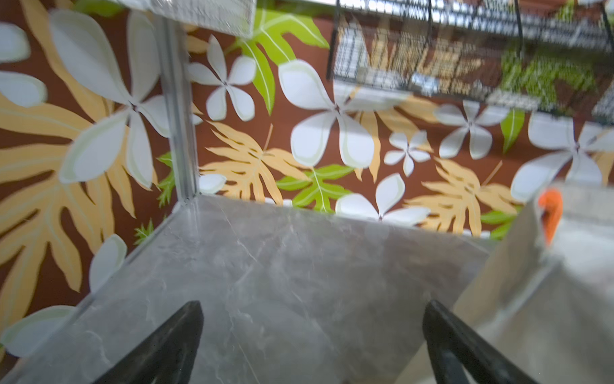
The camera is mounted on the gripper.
<question>How much distance lies between the point at (198, 8) and the point at (54, 266), point to point (centimeters)?</question>
<answer>Estimated: 33.7 cm.</answer>
<question>Taking depth into account, what's the distance between the point at (274, 177) and the point at (577, 121) (centimeters)?</question>
<answer>The distance is about 63.2 cm.</answer>
<question>I'd like the distance from the camera to the point at (198, 8). In centimeters, please.</question>
<answer>21.8 cm.</answer>
<question>How much depth separates the point at (122, 279) from the point at (577, 121) (centimeters)?</question>
<answer>Around 10.9 cm deeper.</answer>
<question>How far away from the viewer does the point at (54, 266) sit (centimeters)?</question>
<answer>It's about 28.9 cm away.</answer>
<question>Compute the depth of the point at (294, 20) in camera coordinates. In centimeters, please.</question>
<answer>39.4 cm or so.</answer>
<question>distance the point at (294, 20) and the point at (122, 279)
In centimeters, please.</question>
<answer>It's about 47.0 cm.</answer>
